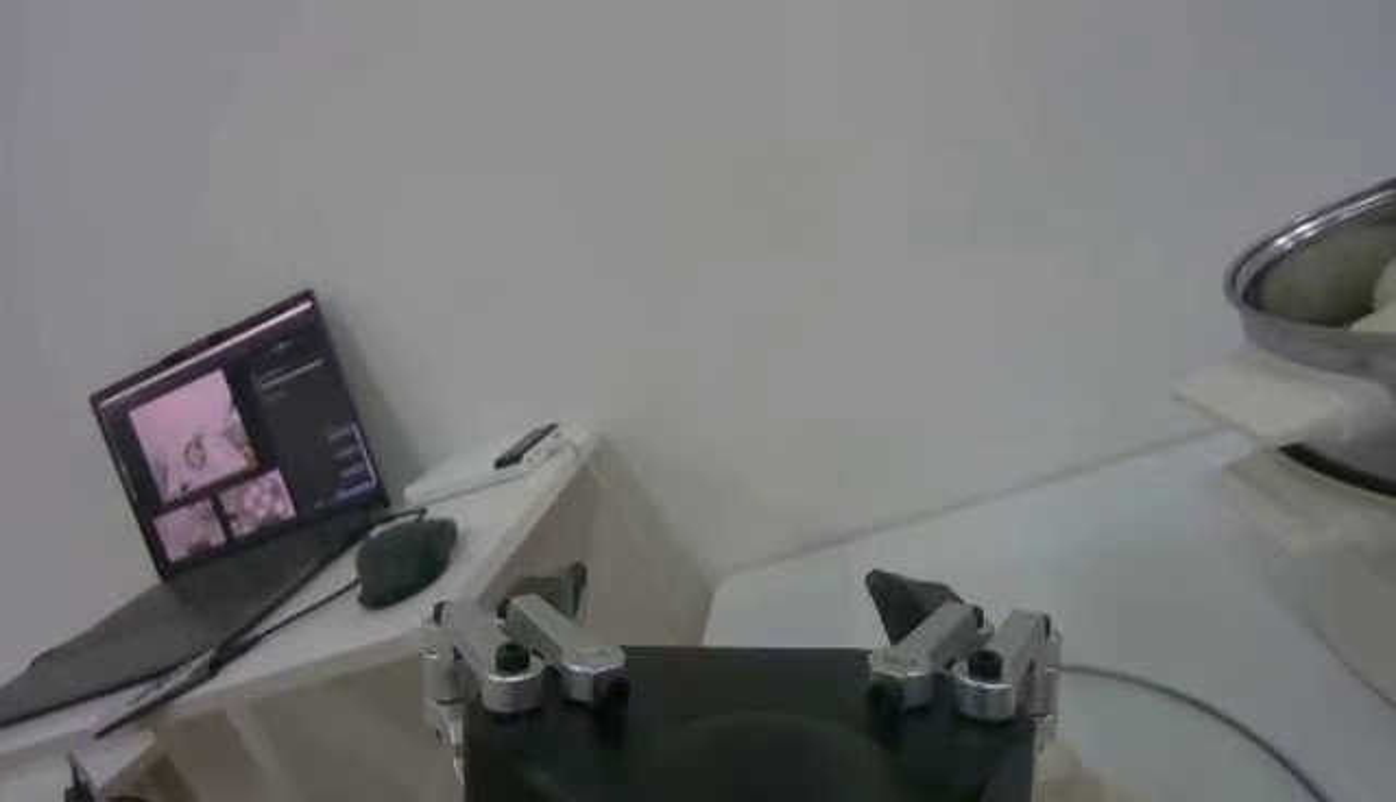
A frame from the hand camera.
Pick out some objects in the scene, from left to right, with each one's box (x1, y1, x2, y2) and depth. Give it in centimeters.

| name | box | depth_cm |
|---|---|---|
| black laptop | [0, 292, 388, 726] | 82.0 |
| dark computer mouse | [356, 519, 458, 610] | 51.3 |
| metal pot | [1226, 179, 1396, 495] | 40.2 |

